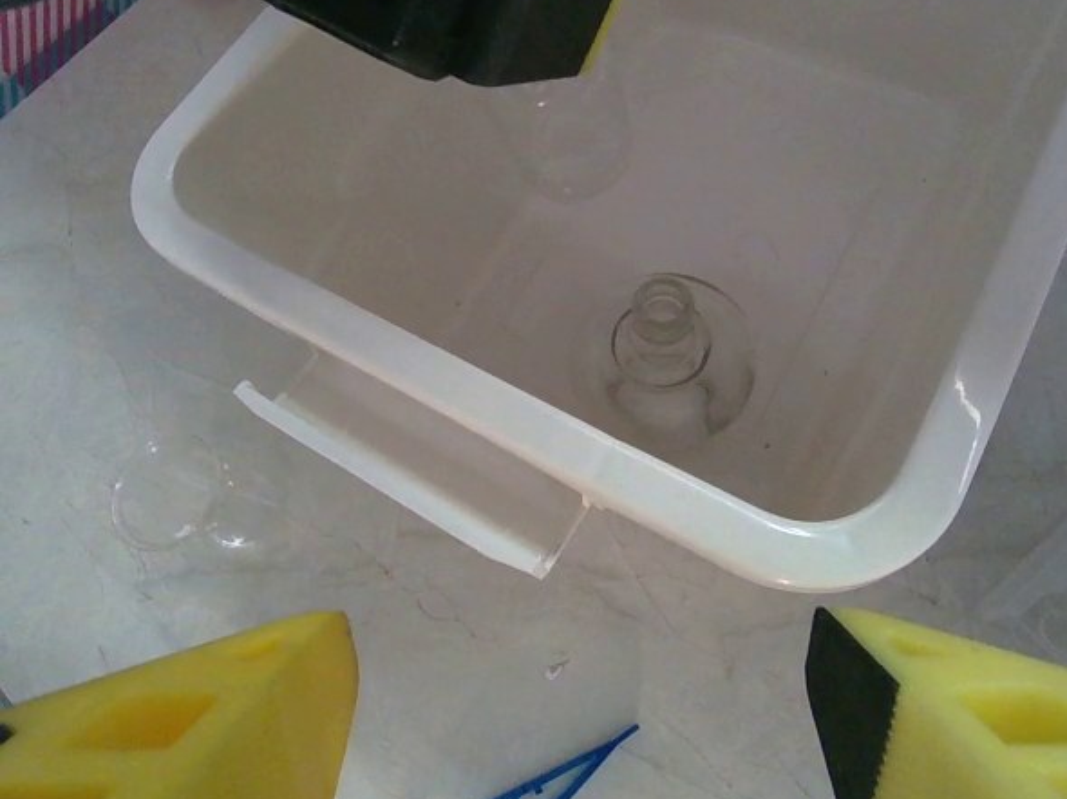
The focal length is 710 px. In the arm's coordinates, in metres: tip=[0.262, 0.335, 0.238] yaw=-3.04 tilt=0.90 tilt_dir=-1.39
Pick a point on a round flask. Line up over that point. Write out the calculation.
Round flask: at (660, 355)
Where the gripper would land: (635, 687)
Gap right in the image: about 0.018 m
Gap up in the image: about 0.113 m
Image right, in the arm's axes = (cos(yaw), sin(yaw)) = (cos(-3.04), sin(-3.04)) = (-0.995, -0.101)
Image up, in the arm's axes = (-sin(yaw), cos(yaw)) = (0.101, -0.995)
Move = gap right * image right + gap up * image up = 0.018 * (-0.995, -0.101) + 0.113 * (0.101, -0.995) = (-0.006, -0.114) m
New position = tip + move = (0.262, 0.335) + (-0.006, -0.114) = (0.256, 0.221) m
Distance to move = sqrt((-0.006)^2 + (-0.114)^2) = 0.114 m
Lined up before the move (within 0.02 m)? 0.114 >= 0.02, so no
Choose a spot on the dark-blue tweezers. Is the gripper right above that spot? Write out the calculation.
Dark-blue tweezers: at (601, 752)
Where the gripper would land: (635, 687)
Gap right in the image: about -0.014 m
Gap up in the image: about -0.024 m
Image right, in the arm's axes = (cos(yaw), sin(yaw)) = (cos(-3.04), sin(-3.04)) = (-0.995, -0.101)
Image up, in the arm's axes = (-sin(yaw), cos(yaw)) = (0.101, -0.995)
Move = gap right * image right + gap up * image up = -0.014 * (-0.995, -0.101) + (-0.024) * (0.101, -0.995) = (0.012, 0.025) m
New position = tip + move = (0.262, 0.335) + (0.012, 0.025) = (0.274, 0.360) m
Distance to move = sqrt(0.012^2 + 0.025^2) = 0.028 m
Lined up (within 0.02 m)? 0.028 >= 0.02, so no
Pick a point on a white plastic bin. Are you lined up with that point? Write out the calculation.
White plastic bin: at (454, 373)
Where the gripper would land: (635, 687)
Gap right in the image: about -0.034 m
Gap up in the image: about 0.065 m
Image right, in the arm's axes = (cos(yaw), sin(yaw)) = (cos(-3.04), sin(-3.04)) = (-0.995, -0.101)
Image up, in the arm's axes = (-sin(yaw), cos(yaw)) = (0.101, -0.995)
Move = gap right * image right + gap up * image up = -0.034 * (-0.995, -0.101) + 0.065 * (0.101, -0.995) = (0.040, -0.061) m
New position = tip + move = (0.262, 0.335) + (0.040, -0.061) = (0.302, 0.274) m
Distance to move = sqrt(0.040^2 + (-0.061)^2) = 0.073 m
Lined up (within 0.02 m)? 0.073 >= 0.02, so no
